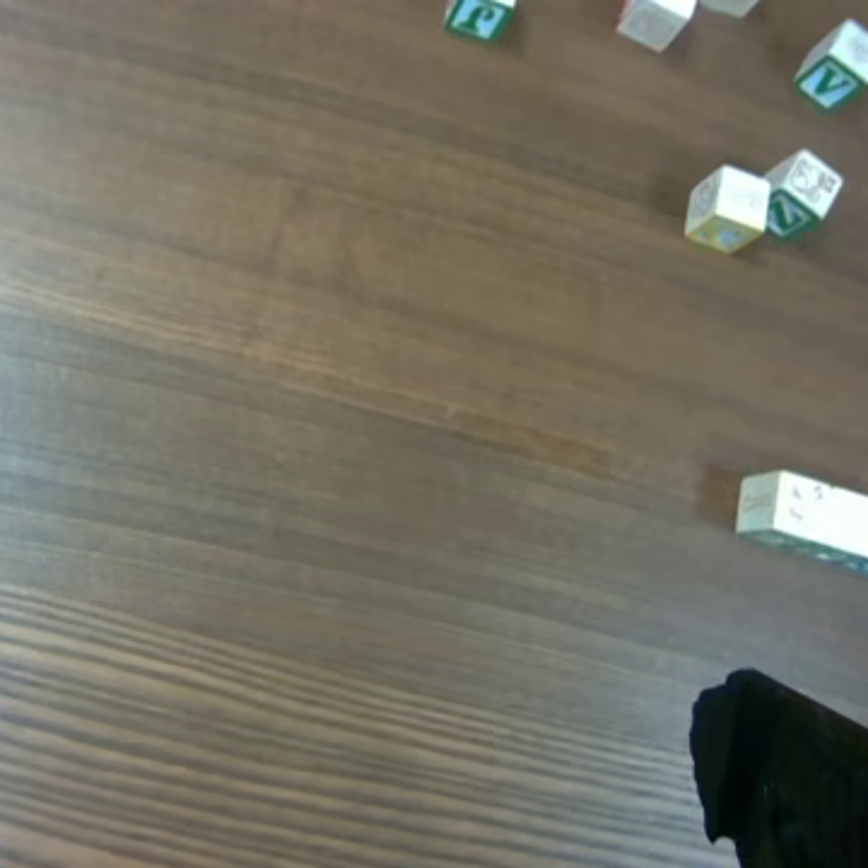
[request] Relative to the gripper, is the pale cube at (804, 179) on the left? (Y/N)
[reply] N
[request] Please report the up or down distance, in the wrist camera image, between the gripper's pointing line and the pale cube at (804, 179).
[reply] 12 millimetres up
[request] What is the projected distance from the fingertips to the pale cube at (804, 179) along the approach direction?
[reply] About 370 millimetres
